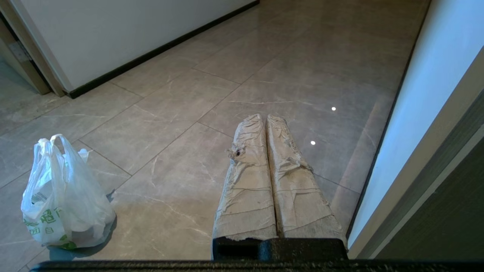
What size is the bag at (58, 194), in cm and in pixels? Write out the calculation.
True size ≈ 33.8 cm
Edge pixels: (36, 144), (82, 246)
Size in pixels = √((82 − 36)² + (246 − 144)²) = 112 px
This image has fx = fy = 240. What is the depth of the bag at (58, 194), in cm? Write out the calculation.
Depth = focal length × true size / size in pixels = 240 × 33.8 / 112 = 72.4 cm
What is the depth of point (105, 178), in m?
1.001
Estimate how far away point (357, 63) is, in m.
1.647
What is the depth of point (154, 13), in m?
1.689
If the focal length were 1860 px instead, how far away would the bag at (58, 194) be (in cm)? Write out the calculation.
Depth = focal length × true size / size in pixels = 1860 × 33.8 / 112 = 561.3 cm
